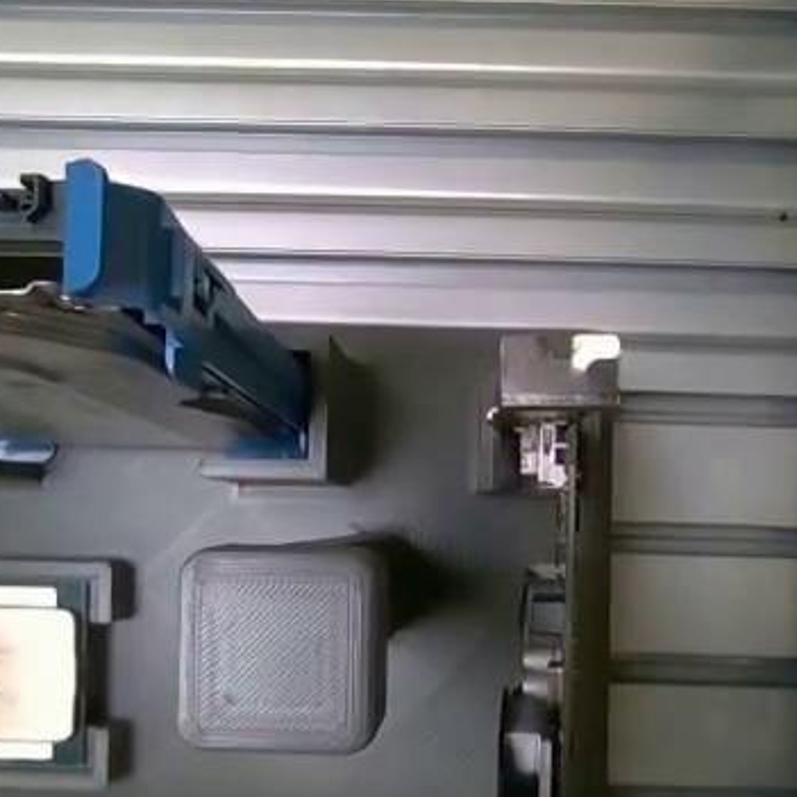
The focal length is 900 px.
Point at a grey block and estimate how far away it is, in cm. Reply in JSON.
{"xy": [284, 646], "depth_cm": 12.4}
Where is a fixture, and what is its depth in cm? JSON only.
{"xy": [412, 518], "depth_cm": 26.6}
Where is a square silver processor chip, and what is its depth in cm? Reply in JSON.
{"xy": [1, 684], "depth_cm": 25.0}
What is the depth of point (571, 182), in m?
0.274
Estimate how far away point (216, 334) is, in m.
0.151
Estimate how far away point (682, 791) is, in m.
0.268
